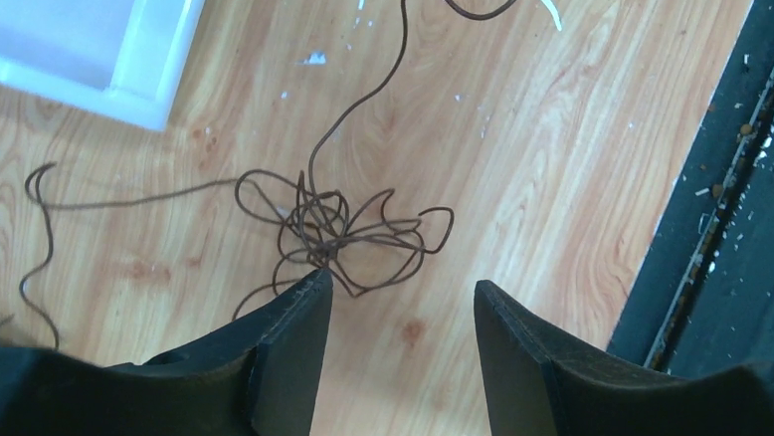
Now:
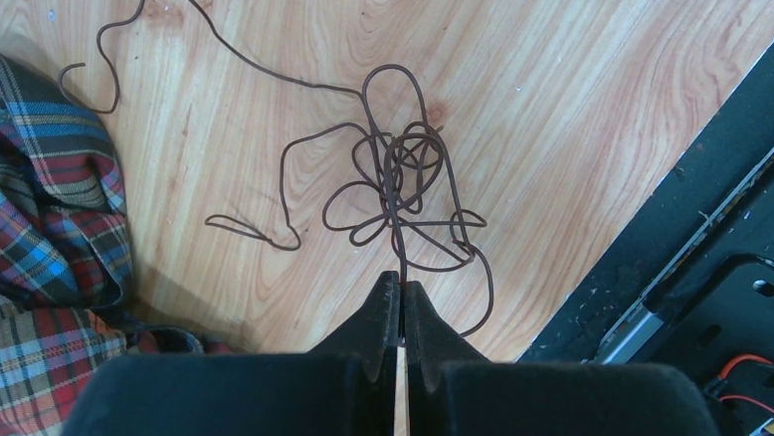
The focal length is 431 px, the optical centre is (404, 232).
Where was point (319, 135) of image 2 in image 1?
hidden
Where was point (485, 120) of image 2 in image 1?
[457, 330]
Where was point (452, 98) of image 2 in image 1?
[426, 316]
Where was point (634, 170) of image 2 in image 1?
hidden
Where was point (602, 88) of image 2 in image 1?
[542, 294]
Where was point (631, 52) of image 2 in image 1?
[557, 267]
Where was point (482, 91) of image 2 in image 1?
[450, 307]
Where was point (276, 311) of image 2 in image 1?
out of view
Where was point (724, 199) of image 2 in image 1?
[647, 356]
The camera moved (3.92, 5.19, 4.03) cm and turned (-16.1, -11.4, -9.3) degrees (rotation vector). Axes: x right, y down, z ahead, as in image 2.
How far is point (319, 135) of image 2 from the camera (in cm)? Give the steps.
Match in image 1: hidden, so can't triangulate
Estimated depth ≈ 24.6 cm
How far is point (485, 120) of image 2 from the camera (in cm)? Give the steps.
Match in image 1: (457, 330)
Lens distortion: small
Without the rotation = (457, 330) rotated by (16.1, 11.4, 9.3) degrees = (538, 223)
Shift in y = 223 − 120 = 103 px
Pixels from centre = 223 − 232 = -9 px
Depth = (focal length × move down − pixels from centre × move ahead) / shift = (431 × 5.19 − (-9) × 4.03) / 103 = (2236.89 − (-36.27)) / 103 = 2273.16 / 103 = 22.1 cm
